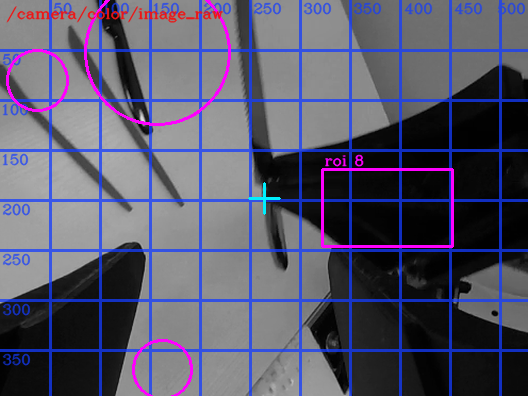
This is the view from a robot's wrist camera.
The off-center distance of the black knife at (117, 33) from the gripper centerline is 119 millimeters left.
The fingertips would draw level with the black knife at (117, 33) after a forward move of 282 millimeters.
